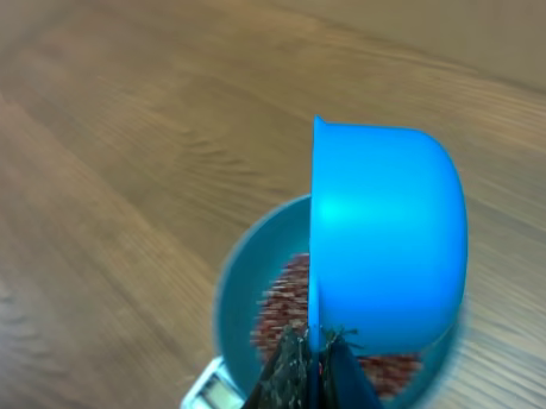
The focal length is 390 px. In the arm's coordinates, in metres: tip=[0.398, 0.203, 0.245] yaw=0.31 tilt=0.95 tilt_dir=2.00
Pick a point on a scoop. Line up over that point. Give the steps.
Scoop: at (391, 237)
Where the gripper would land: (375, 404)
Gap right in the image ≈ 0.019 m
Gap up in the image ≈ 0.031 m
Image right, in the arm's axes = (cos(yaw), sin(yaw)) = (cos(0.31), sin(0.31)) = (0.952, 0.305)
Image up, in the arm's axes = (-sin(yaw), cos(yaw)) = (-0.305, 0.952)
Move = gap right · image right + gap up · image up = 0.019 · (0.952, 0.305) + 0.031 · (-0.305, 0.952) = (0.009, 0.035) m
New position = tip + move = (0.398, 0.203) + (0.009, 0.035) = (0.407, 0.238) m
Length of the move = √(0.009² + 0.035²) = 0.036 m
Already lined up (within 0.02 m)? 0.036 ≥ 0.02, so no
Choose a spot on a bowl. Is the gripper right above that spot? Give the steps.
Bowl: at (233, 297)
Where the gripper would land: (375, 404)
Gap right in the image ≈ -0.096 m
Gap up in the image ≈ 0.067 m
Image right, in the arm's axes = (cos(yaw), sin(yaw)) = (cos(0.31), sin(0.31)) = (0.952, 0.305)
Image up, in the arm's axes = (-sin(yaw), cos(yaw)) = (-0.305, 0.952)
Move = gap right · image right + gap up · image up = -0.096 · (0.952, 0.305) + 0.067 · (-0.305, 0.952) = (-0.112, 0.035) m
New position = tip + move = (0.398, 0.203) + (-0.112, 0.035) = (0.286, 0.238) m
Length of the move = √((-0.112)² + 0.035²) = 0.117 m
Lined up (within 0.02 m)? 0.117 ≥ 0.02, so no
